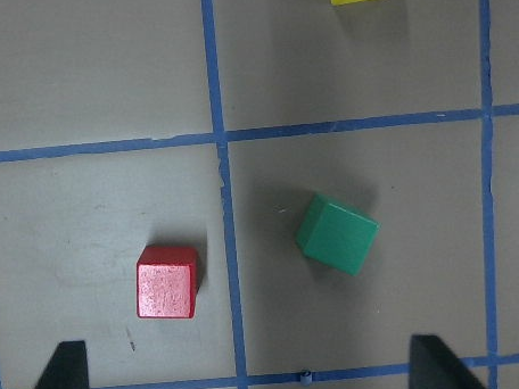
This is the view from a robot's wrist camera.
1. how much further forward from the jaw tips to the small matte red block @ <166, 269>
The small matte red block @ <166, 269> is 28 cm ahead.
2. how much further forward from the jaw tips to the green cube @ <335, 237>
The green cube @ <335, 237> is 28 cm ahead.
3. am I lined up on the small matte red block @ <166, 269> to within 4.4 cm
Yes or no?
No.
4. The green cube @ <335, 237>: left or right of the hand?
Going by the photo, right.
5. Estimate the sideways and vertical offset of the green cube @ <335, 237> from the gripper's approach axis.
The in-plane displacement from the gripper axis to the green cube @ <335, 237> amounts to 10 cm to the right and 4 cm down.
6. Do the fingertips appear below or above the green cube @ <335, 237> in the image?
In the image, the fingertips are below the green cube @ <335, 237>.
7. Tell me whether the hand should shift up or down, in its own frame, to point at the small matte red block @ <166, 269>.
To aim directly at the small matte red block @ <166, 269>, the end effector must shift, in its own frame, down.
